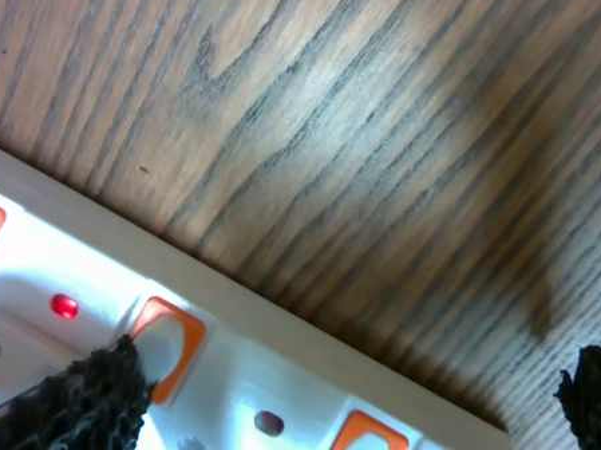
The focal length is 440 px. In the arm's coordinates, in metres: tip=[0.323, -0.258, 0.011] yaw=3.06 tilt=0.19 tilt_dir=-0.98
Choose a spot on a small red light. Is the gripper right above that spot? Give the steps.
Small red light: at (64, 304)
Spot straight below the gripper: (374, 317)
Error right in the image ≈ -0.069 m
Error up in the image ≈ 0.010 m
Image right, in the arm's axes = (cos(yaw), sin(yaw)) = (cos(3.06), sin(3.06)) = (-0.997, 0.082)
Image up, in the arm's axes = (-sin(yaw), cos(yaw)) = (-0.082, -0.997)
Move = error right · image right + error up · image up = -0.069 · (-0.997, 0.082) + 0.010 · (-0.082, -0.997) = (0.068, -0.016) m
Goal = tip + move = (0.323, -0.258) + (0.068, -0.016) = (0.391, -0.274) m
Length of the move = √(0.068² + (-0.016)²) = 0.070 m
Lined up (within 0.02 m)? 0.070 ≥ 0.02, so no
